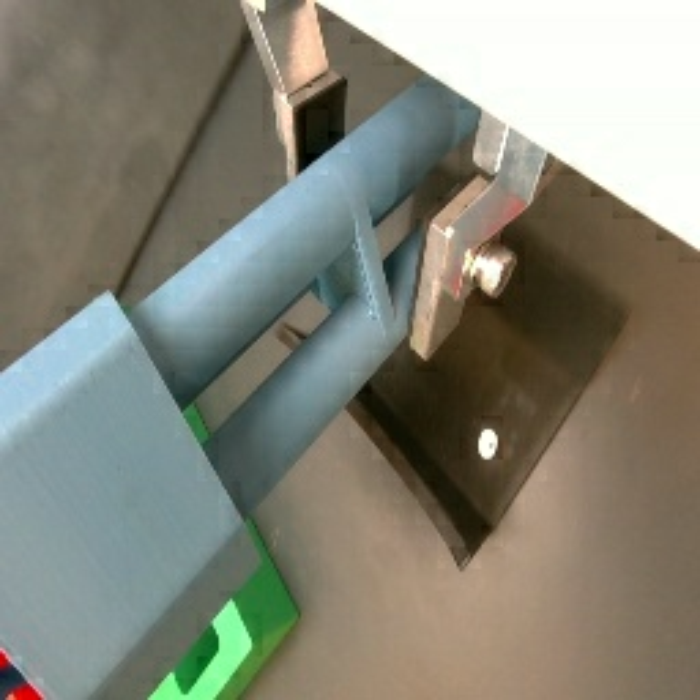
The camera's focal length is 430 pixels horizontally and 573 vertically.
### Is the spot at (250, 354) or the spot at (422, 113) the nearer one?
the spot at (422, 113)

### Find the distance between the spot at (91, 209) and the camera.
36.3 cm

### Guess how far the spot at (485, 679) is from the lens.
22.5 cm

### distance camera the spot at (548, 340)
22.4 cm

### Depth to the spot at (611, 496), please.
21.0 cm

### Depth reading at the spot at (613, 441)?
21.2 cm

